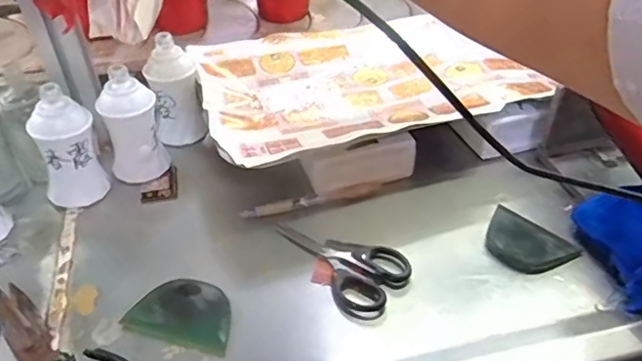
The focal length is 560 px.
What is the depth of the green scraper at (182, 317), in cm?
45.8
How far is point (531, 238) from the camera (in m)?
0.50
